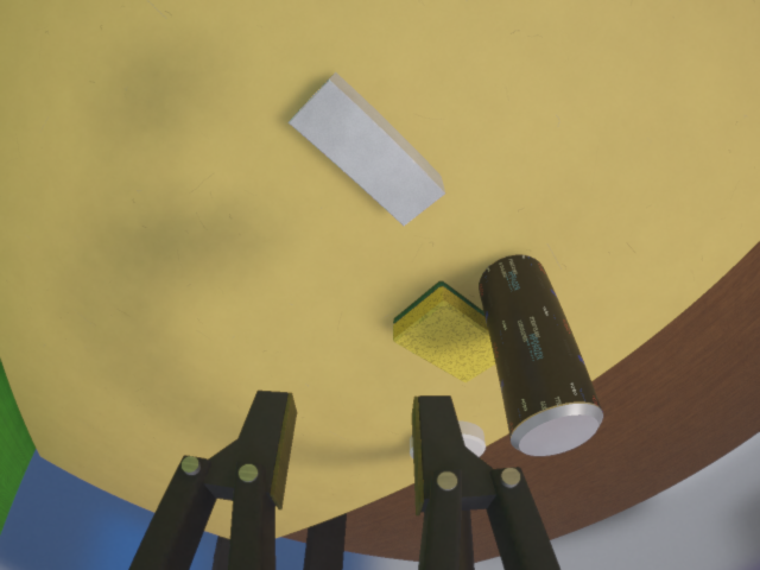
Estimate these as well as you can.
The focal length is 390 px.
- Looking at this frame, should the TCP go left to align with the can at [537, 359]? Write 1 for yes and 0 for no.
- 0
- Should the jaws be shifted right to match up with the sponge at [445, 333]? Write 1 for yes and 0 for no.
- 1
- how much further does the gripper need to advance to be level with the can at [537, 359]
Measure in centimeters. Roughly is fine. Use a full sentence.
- The approach-axis offset between the TCP and the can at [537, 359] is 7 cm.
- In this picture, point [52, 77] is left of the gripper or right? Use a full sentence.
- Relative to my fingers, point [52, 77] is on my left.
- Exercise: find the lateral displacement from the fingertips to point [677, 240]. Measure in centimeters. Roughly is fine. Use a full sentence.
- The horizontal offset in the image from the tool tip to point [677, 240] is 25 cm to the right.
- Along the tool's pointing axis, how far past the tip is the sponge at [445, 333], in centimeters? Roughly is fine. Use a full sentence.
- Along the gripper's pointing direction, the sponge at [445, 333] lies ahead of the fingertips by 14 cm.
